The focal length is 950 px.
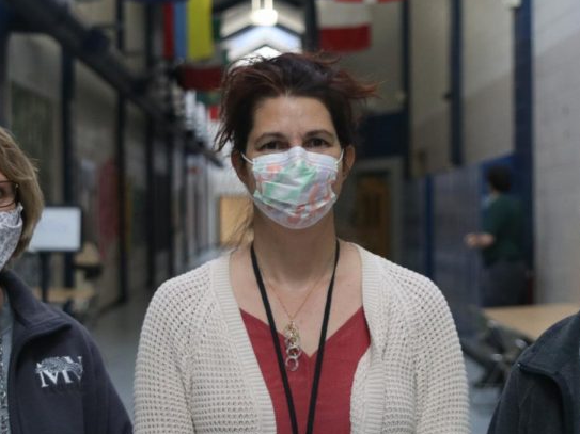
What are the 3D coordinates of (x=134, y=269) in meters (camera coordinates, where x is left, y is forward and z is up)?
(2.82, 17.26, -0.95)

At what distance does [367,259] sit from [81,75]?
12119 mm

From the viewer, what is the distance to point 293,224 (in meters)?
1.82

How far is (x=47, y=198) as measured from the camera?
1076cm

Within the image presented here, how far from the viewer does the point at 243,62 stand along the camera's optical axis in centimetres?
185

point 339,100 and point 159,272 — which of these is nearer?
point 339,100

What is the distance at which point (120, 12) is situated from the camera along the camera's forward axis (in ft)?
50.1

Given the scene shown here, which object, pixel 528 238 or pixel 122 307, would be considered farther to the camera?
pixel 122 307

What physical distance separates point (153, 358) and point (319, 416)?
332 millimetres

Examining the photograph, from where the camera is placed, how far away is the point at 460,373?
5.98ft

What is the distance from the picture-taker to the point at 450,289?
391 inches

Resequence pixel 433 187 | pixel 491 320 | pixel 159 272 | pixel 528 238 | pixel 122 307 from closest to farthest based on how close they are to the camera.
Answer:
1. pixel 491 320
2. pixel 528 238
3. pixel 433 187
4. pixel 122 307
5. pixel 159 272

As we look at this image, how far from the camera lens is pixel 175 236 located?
24.7m

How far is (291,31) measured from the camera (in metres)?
24.9

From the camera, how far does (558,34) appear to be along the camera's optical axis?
25.2ft

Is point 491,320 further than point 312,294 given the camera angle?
Yes

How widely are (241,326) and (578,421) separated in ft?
2.02

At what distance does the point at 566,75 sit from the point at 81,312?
4.43 meters

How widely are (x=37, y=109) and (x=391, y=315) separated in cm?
957

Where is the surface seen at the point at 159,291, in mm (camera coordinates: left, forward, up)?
(251, 1841, -144)

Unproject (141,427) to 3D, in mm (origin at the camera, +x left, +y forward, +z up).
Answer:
(274, 1758, -388)

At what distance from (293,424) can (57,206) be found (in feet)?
16.6

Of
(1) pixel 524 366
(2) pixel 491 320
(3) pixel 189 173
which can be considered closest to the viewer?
(1) pixel 524 366
